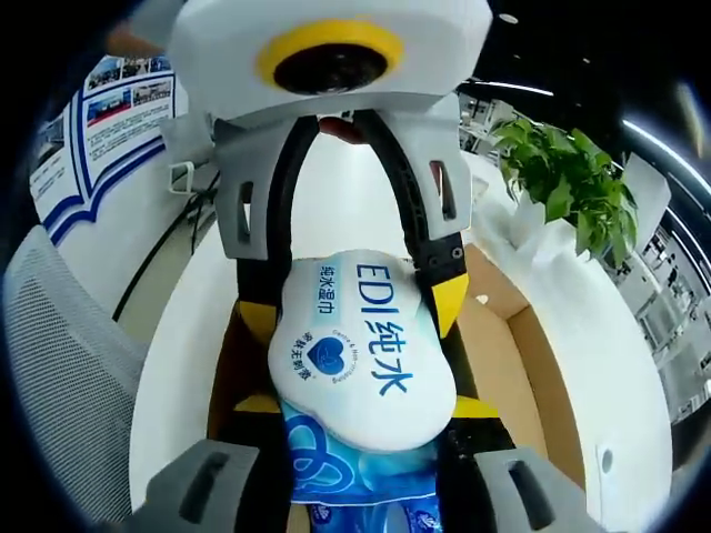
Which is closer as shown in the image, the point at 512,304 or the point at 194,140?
the point at 512,304

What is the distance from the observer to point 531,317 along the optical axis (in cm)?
23.6

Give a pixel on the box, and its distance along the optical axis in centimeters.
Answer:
(500, 344), 20.7 centimeters

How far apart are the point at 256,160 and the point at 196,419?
0.217 metres

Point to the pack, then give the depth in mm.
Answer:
(361,355), 86 mm

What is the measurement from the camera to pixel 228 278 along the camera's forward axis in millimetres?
266

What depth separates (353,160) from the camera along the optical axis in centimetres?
66.0

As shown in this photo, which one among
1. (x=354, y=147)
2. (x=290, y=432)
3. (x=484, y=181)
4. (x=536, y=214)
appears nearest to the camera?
(x=290, y=432)

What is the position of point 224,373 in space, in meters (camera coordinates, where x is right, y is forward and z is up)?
(-0.080, 0.109, -0.050)

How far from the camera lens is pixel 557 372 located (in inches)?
7.19

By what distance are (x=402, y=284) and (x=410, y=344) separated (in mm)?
35

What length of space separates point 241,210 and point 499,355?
0.754 ft

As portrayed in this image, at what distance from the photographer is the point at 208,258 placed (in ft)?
0.930

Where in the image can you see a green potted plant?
(561,178)

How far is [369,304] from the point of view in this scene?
0.105m

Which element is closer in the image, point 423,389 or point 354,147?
point 423,389

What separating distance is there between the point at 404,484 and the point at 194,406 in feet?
0.657

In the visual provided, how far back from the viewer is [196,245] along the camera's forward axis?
4.491 ft

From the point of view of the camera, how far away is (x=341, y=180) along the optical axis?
52.3 cm

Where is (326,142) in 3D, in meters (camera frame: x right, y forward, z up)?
(-0.162, 0.800, 0.572)
